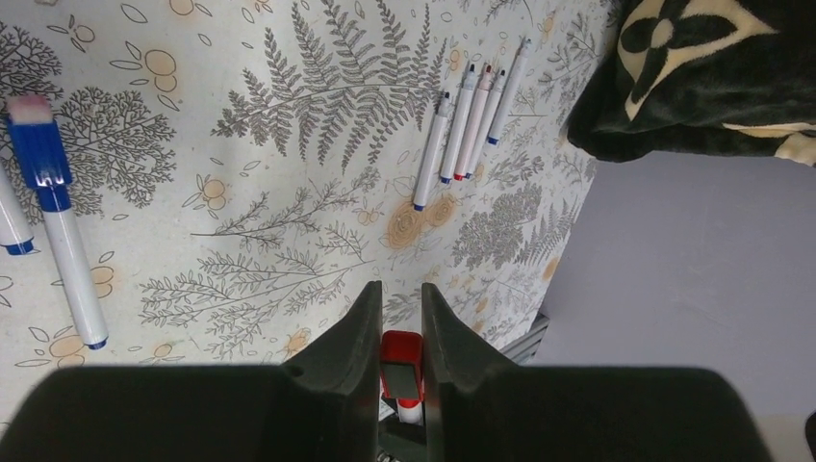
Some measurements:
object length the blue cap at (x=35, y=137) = 3.2 centimeters.
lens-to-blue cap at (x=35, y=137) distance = 13.8 centimeters.
